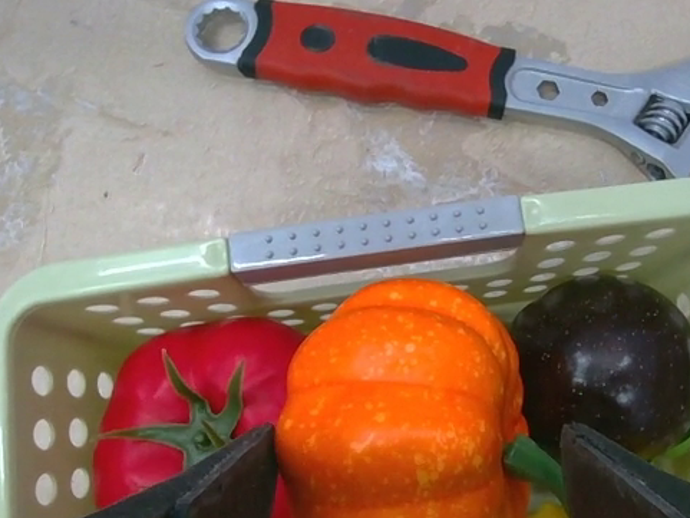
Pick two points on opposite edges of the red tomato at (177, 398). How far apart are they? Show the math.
Real size ≈ 6.7 cm
Edge pixels: (98, 440), (302, 335)
Size in the image = √((302 − 98)² + (440 − 335)²) = 229 px
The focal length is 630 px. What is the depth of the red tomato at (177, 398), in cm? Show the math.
Depth = focal length × real size ÷ size in the image = 630 × 6.7 ÷ 229 = 18.4 cm
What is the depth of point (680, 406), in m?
0.19
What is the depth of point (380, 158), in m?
0.26
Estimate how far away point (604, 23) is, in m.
0.26
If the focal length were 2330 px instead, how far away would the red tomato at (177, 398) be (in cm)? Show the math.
Depth = focal length × real size ÷ size in the image = 2330 × 6.7 ÷ 229 = 68.2 cm
